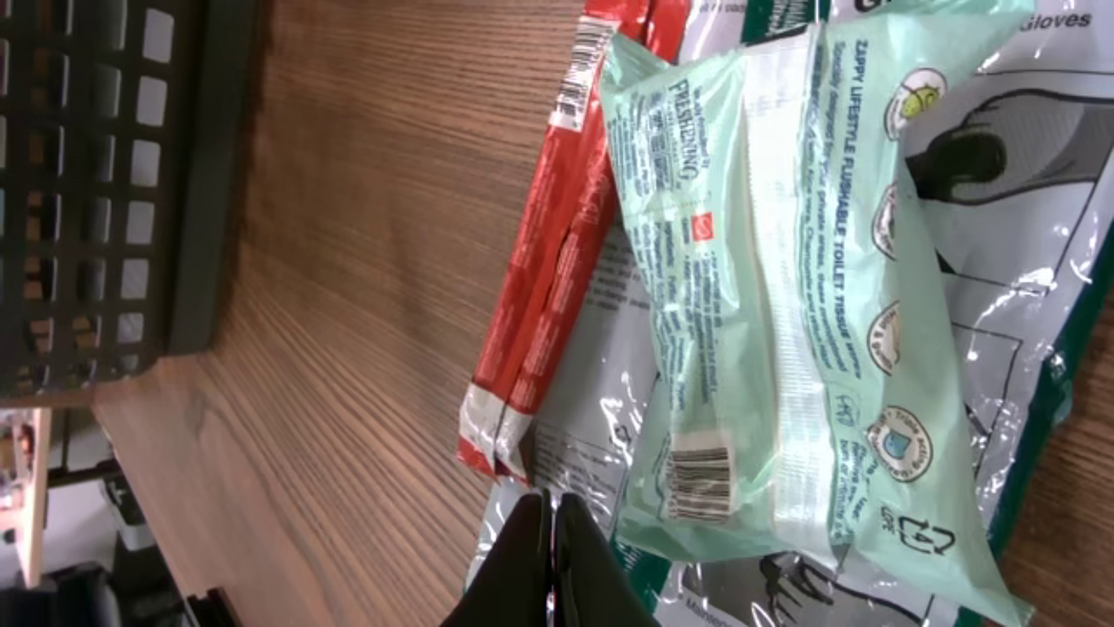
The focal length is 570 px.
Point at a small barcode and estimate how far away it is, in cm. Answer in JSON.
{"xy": [698, 469], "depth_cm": 11.8}
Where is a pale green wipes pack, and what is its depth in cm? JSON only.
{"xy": [803, 458], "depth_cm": 11.0}
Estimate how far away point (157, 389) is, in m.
0.494
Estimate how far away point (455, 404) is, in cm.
23.1
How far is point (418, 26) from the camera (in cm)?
24.5
